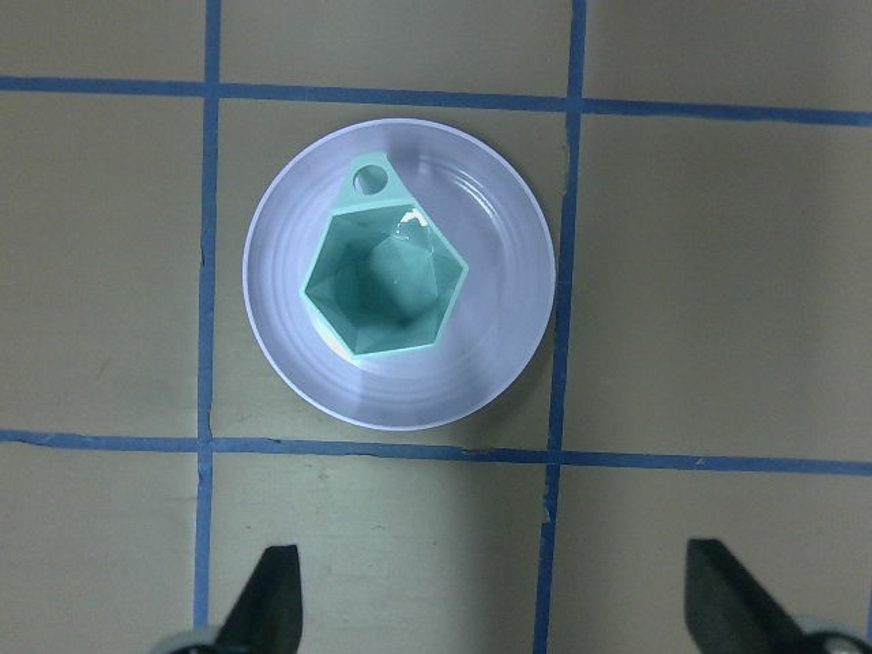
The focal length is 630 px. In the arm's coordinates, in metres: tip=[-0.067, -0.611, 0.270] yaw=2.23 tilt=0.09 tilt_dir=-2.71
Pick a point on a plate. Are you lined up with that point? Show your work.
Plate: at (492, 356)
Spot straight below the gripper: (454, 406)
Offset right in the picture ≈ 0.027 m
Offset up in the picture ≈ 0.033 m
Picture right, in the arm's axes = (cos(yaw), sin(yaw)) = (cos(2.23), sin(2.23)) = (-0.612, 0.790)
Picture up, in the arm's axes = (-sin(yaw), cos(yaw)) = (-0.790, -0.612)
Move = offset right × picture right + offset up × picture up = 0.027 × (-0.612, 0.790) + 0.033 × (-0.790, -0.612) = (-0.043, 0.001) m
New position = tip + move = (-0.067, -0.611) + (-0.043, 0.001) = (-0.110, -0.610) m
Length of the move = √((-0.043)² + 0.001²) = 0.043 m
Lined up (within 0.02 m)? 0.043 ≥ 0.02, so no
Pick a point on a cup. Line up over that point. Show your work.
Cup: at (382, 286)
Spot straight below the gripper: (454, 406)
Offset right in the picture ≈ -0.046 m
Offset up in the picture ≈ 0.081 m
Picture right, in the arm's axes = (cos(yaw), sin(yaw)) = (cos(2.23), sin(2.23)) = (-0.612, 0.790)
Picture up, in the arm's axes = (-sin(yaw), cos(yaw)) = (-0.790, -0.612)
Move = offset right × picture right + offset up × picture up = -0.046 × (-0.612, 0.790) + 0.081 × (-0.790, -0.612) = (-0.036, -0.086) m
New position = tip + move = (-0.067, -0.611) + (-0.036, -0.086) = (-0.103, -0.697) m
Length of the move = √((-0.036)² + (-0.086)²) = 0.093 m
Lined up before moving (within 0.02 m)? 0.093 ≥ 0.02, so no
